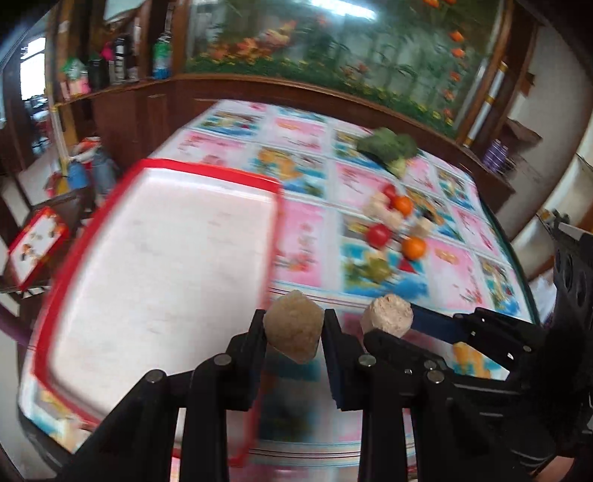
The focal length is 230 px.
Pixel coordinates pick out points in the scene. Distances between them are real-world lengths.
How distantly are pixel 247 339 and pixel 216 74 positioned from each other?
1.38 m

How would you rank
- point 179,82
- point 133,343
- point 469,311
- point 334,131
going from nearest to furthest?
point 133,343
point 469,311
point 334,131
point 179,82

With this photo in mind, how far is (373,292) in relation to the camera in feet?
0.78

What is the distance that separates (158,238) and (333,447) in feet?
0.85

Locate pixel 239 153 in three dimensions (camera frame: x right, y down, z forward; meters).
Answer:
(-0.096, -0.151, 0.366)

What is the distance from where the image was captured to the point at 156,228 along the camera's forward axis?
221 millimetres

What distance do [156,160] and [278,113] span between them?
34.8cm

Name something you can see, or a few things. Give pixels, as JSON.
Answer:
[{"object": "red-rimmed white tray", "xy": [91, 238]}]

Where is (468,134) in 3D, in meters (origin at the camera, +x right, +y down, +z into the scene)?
(1.109, -0.714, 1.066)

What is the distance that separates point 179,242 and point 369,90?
130.6cm

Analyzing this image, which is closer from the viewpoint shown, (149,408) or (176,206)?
(149,408)

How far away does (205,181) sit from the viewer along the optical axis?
0.917 feet

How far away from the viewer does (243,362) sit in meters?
0.08

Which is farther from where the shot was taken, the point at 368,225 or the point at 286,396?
the point at 368,225

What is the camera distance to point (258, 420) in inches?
5.23

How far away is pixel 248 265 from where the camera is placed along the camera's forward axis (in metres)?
0.22

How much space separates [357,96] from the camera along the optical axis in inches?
42.61

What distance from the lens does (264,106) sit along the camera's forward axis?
1.703ft
